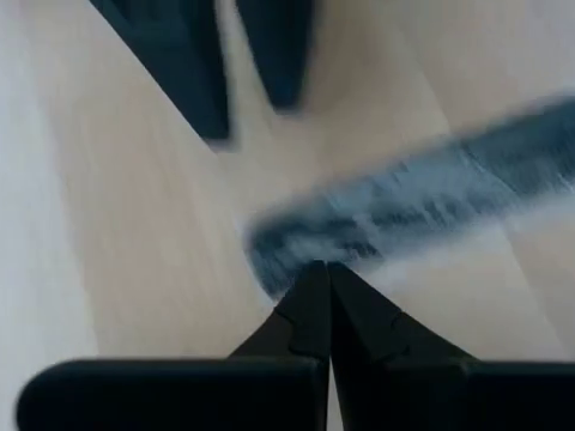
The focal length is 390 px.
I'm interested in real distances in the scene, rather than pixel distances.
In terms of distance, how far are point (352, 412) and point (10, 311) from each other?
129 mm

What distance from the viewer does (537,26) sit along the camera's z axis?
13.7 cm

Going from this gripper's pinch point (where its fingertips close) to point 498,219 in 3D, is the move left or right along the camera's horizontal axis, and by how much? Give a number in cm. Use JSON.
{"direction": "right", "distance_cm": 5.7}

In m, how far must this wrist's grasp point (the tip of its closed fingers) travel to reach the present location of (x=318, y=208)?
0.032

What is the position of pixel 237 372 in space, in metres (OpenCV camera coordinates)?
(-0.004, 0.014, 0.034)

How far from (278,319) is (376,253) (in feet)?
0.210

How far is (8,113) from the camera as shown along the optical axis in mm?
159

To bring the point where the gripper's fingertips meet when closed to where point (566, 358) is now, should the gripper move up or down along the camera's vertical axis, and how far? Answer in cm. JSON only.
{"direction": "down", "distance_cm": 2.4}

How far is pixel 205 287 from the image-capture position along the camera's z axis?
13.2 cm

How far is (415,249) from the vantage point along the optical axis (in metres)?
0.126

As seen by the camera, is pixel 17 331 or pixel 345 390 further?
pixel 17 331

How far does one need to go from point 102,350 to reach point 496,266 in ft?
0.436

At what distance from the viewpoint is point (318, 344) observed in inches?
2.49

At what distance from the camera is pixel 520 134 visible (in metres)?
0.129

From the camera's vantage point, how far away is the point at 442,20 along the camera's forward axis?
0.466 feet

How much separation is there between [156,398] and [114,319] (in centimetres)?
11.3

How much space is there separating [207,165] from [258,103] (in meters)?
0.030

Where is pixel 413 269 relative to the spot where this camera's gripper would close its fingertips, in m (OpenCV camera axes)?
(0.029, -0.001, 0.015)

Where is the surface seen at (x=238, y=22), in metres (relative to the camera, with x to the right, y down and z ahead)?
(-0.019, -0.076, 0.153)

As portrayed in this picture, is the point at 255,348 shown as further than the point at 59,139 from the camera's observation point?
No

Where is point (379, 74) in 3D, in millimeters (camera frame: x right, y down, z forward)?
(33, -51, 141)

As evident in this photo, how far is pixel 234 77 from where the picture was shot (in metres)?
0.148

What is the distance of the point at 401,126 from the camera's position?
0.135m

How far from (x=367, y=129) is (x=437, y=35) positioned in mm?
45

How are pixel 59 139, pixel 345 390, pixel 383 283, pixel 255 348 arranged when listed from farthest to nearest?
pixel 59 139
pixel 383 283
pixel 345 390
pixel 255 348

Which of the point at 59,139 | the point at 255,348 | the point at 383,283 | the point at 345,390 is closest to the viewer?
the point at 255,348

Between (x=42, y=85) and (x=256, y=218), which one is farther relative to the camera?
(x=42, y=85)
